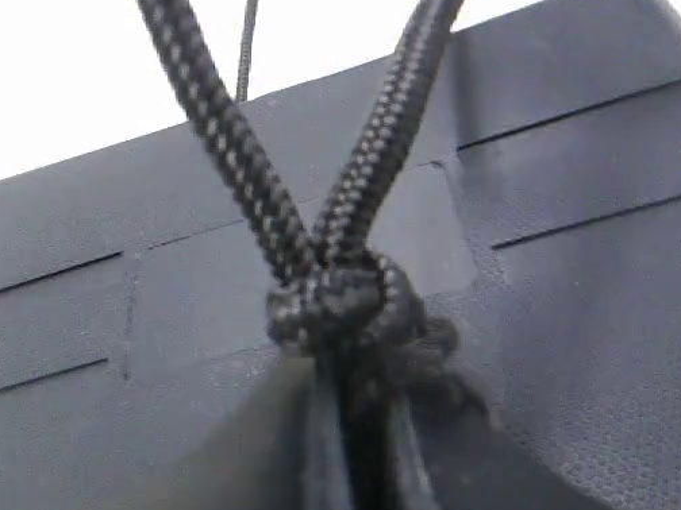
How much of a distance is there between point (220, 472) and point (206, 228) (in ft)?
0.490

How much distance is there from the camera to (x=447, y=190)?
18.7 cm

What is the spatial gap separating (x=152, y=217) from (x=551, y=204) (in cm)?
12.8

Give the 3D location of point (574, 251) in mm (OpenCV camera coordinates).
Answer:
(58, -1, 162)

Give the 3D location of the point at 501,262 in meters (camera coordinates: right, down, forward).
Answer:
(0.041, 0.002, 0.168)

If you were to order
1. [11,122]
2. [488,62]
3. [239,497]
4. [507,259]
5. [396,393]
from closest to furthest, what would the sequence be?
[239,497], [396,393], [507,259], [488,62], [11,122]

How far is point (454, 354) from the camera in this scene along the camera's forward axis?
0.515 ft

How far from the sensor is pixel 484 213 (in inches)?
7.01

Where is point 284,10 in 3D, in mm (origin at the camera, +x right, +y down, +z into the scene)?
(-34, -150, 402)

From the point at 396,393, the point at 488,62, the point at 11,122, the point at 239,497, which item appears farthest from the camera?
the point at 11,122

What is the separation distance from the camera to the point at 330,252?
4.50 inches

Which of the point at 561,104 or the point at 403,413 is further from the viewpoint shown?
the point at 561,104

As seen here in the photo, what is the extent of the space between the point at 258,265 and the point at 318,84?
0.079 metres

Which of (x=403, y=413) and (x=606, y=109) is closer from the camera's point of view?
(x=403, y=413)

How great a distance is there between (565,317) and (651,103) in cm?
7.3

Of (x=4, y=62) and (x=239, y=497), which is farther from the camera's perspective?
(x=4, y=62)

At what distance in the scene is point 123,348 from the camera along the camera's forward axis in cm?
19.3

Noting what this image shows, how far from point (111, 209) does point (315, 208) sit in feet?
0.256

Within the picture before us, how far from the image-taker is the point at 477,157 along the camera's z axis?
0.625 feet

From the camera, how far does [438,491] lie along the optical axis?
0.064 metres

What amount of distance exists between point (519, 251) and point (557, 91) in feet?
0.195

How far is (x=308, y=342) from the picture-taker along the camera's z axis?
10.4cm

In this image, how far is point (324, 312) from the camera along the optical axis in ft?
0.356
